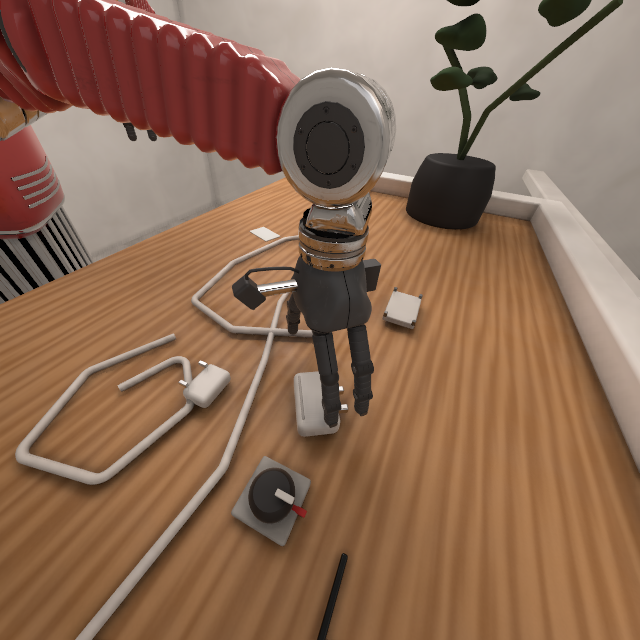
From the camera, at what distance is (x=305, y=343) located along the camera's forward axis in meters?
0.420

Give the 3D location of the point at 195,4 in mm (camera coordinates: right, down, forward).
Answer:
(-886, -2245, 1875)

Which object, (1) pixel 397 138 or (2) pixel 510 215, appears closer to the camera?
(2) pixel 510 215

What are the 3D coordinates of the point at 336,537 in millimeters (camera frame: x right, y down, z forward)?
(15, 201, 243)

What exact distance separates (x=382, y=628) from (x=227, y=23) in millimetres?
2953

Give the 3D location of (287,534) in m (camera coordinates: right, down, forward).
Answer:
(-0.029, 0.192, 0.236)

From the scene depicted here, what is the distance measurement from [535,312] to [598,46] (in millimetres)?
1831

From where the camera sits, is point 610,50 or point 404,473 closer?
point 404,473

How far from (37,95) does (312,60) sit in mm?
2270

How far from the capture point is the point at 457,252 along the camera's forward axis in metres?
0.689

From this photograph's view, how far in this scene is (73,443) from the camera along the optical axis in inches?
11.43

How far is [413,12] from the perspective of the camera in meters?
1.486

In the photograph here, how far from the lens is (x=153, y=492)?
26.1cm

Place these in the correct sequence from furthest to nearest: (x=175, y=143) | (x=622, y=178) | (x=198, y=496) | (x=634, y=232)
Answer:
(x=175, y=143), (x=634, y=232), (x=622, y=178), (x=198, y=496)

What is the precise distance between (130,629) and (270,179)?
273.3cm

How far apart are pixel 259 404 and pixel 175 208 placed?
2683 millimetres

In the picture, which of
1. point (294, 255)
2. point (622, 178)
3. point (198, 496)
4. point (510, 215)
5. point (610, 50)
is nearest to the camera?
point (198, 496)

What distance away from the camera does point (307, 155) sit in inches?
6.33

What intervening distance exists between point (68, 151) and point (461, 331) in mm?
2396

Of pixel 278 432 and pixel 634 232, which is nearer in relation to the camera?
pixel 278 432

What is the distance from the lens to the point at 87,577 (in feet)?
0.706

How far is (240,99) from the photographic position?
15.8cm

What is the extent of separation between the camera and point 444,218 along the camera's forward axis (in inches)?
30.47
